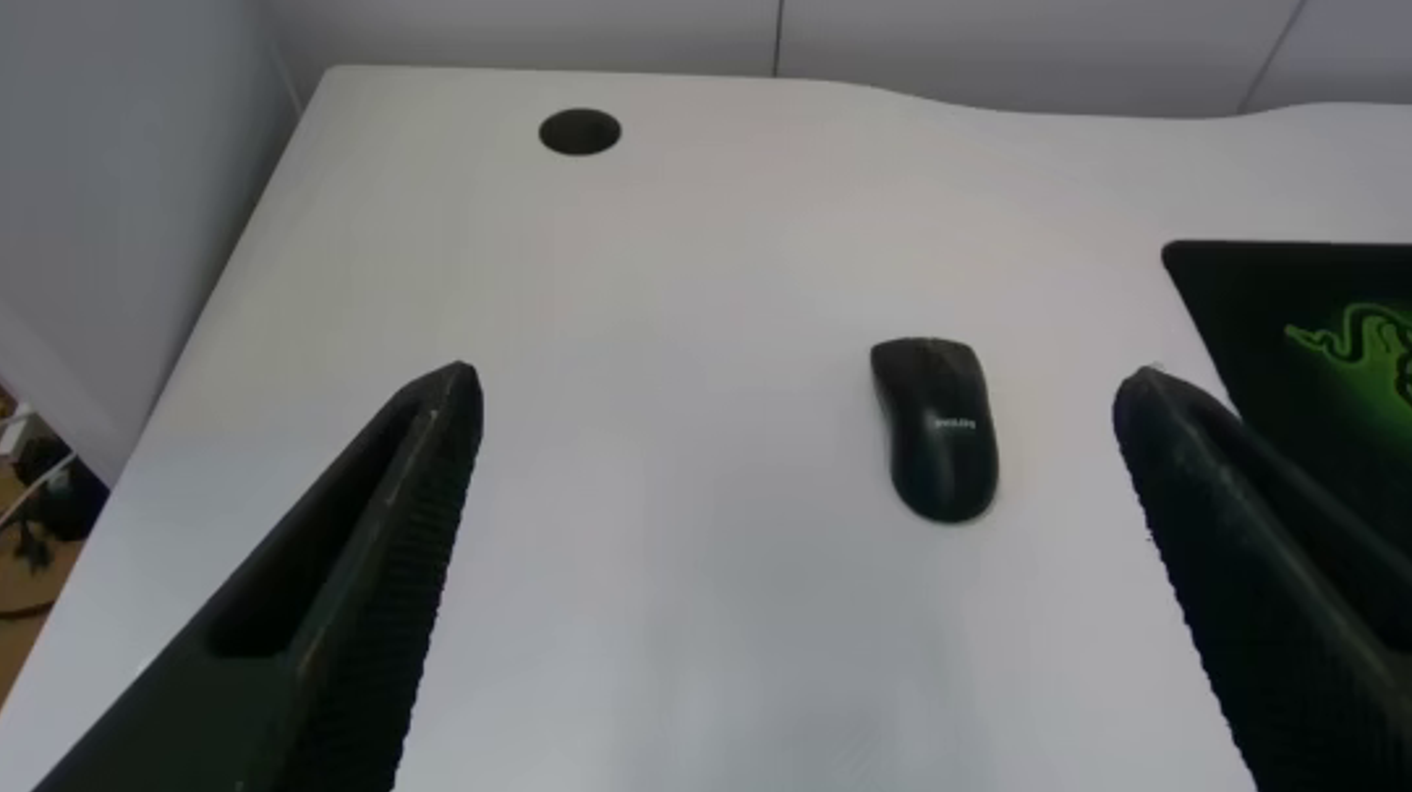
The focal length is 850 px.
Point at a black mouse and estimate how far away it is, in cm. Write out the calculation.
Pixel: (929, 372)
Edges: (892, 437), (990, 419)
Size in pixels = √((990 - 892)² + (437 - 419)²) = 100 px
Physical size ≈ 4.9 cm
Depth = focal length · physical size / size in pixels = 850 · 4.9 / 100 = 41.6 cm
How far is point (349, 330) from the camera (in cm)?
48.4
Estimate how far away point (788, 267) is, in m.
0.535
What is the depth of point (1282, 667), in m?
0.082
